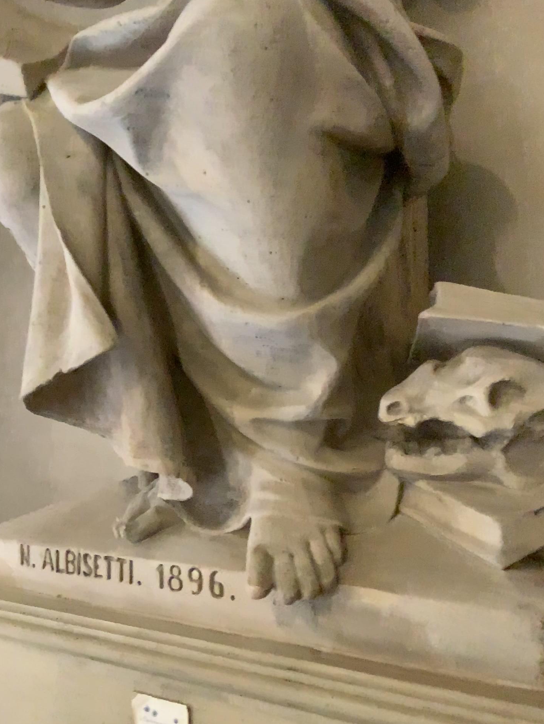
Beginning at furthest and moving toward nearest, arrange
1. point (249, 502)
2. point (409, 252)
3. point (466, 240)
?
point (466, 240)
point (409, 252)
point (249, 502)

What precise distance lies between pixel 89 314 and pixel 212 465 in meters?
0.49

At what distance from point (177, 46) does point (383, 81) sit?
0.44 meters

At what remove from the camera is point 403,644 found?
1.11 metres

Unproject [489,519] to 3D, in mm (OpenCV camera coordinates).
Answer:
(402, 293, 1125)

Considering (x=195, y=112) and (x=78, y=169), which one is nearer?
(x=195, y=112)

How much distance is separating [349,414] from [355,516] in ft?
0.74

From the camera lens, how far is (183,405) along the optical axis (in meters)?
1.46

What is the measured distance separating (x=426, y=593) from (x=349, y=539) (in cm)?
22

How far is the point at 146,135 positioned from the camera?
1.11 m

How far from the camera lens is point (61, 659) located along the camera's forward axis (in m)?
1.38

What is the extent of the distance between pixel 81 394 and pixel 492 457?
2.96 feet

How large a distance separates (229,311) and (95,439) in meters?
1.56

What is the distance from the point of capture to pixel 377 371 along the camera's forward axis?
1502mm

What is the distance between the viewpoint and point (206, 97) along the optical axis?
1019mm

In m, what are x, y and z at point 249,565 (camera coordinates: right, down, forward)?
(-0.04, 0.40, 1.18)

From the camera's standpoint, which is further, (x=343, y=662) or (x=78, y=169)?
(x=78, y=169)

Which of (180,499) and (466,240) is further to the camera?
(466,240)

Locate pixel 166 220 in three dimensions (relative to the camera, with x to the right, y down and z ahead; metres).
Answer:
(-0.22, -0.30, 1.29)

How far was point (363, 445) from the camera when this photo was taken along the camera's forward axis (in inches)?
56.1

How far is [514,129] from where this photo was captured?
1.91 metres

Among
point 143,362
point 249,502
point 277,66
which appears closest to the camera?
point 277,66

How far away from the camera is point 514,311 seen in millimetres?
1212
